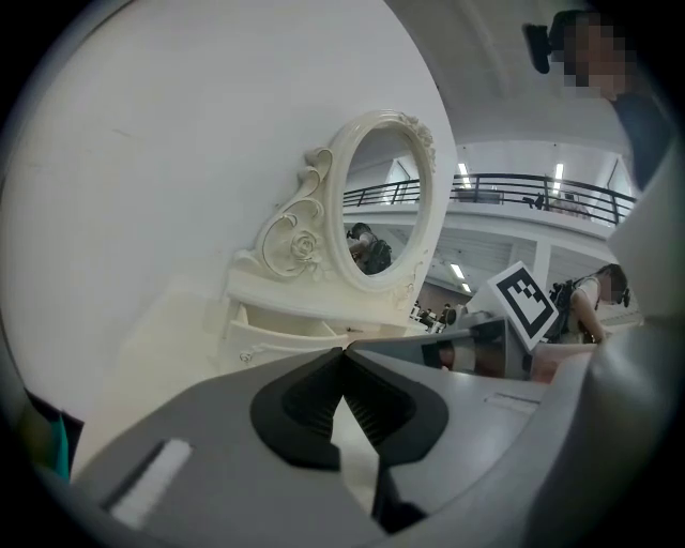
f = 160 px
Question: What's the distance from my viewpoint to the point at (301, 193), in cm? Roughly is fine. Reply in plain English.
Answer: The estimated depth of the point at (301, 193) from the camera is 33cm.

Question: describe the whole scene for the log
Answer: A fisheye view looks past black gripper fingers at an ornate cream-white dressing table with an oval mirror and an open drawer. A black-and-white fiducial marker sits to the right, with people nearby. Behind is a large bright room with an upper level and ceiling lights.

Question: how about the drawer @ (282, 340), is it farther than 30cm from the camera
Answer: No.

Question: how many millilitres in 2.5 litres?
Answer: 2.5 litres is 2500 millilitres.

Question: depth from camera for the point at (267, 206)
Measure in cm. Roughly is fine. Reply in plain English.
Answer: From the lens, the point at (267, 206) is about 32cm away.

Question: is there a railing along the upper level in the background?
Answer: Yes, a dark one.

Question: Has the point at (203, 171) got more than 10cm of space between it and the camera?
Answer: Yes.

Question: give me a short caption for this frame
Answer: Gripper facing an ornate white vanity

